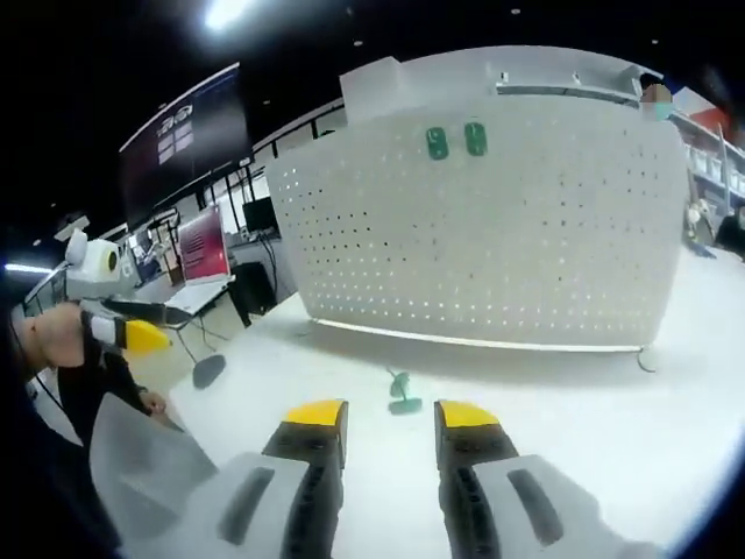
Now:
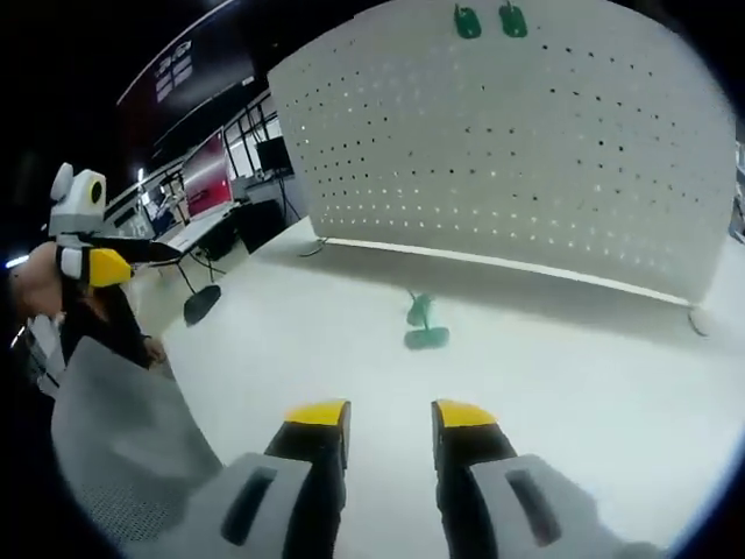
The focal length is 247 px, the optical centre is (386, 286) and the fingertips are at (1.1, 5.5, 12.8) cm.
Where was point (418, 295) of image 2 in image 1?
[397, 373]
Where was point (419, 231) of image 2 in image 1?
[397, 316]
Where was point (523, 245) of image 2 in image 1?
[488, 325]
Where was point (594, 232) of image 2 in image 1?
[553, 307]
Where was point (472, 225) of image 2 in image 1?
[442, 311]
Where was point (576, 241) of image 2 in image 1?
[537, 316]
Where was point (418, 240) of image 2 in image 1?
[397, 324]
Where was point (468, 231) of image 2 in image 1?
[439, 315]
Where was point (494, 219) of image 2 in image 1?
[461, 306]
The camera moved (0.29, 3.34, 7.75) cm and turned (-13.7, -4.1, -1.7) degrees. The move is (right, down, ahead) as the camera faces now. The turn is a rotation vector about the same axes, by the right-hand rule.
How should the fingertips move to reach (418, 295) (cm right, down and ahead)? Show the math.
Same point in image 1: (397, 373)
Lens distortion: too large to triangulate
Estimated depth ≈ 28.8 cm
Right of the camera = (x − centre x) × depth ÷ focal length = (418 − 386) × 28.8 ÷ 247 = 3.7 cm
Down from the camera = (y − centre y) × depth ÷ focal length = (295 − 286) × 28.8 ÷ 247 = 1.0 cm
From the fingertips = (right, down, depth) − fingertips = (3.7, 1.0, 28.8) − (1.1, 5.5, 12.8) = (2.6, -4.5, 16.0) cm
Between the fingers? no
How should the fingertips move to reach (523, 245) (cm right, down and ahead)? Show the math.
Same point in image 1: (488, 325)
Lens distortion: too large to triangulate
Estimated depth ≈ 27.3 cm
Right of the camera ≈ 17.1 cm
Down from the camera ≈ -5.1 cm
From the fingertips = (right, down, depth) − fingertips = (17.1, -5.1, 27.3) − (1.1, 5.5, 12.8) = (16.0, -10.6, 14.5) cm
Between the fingers? no
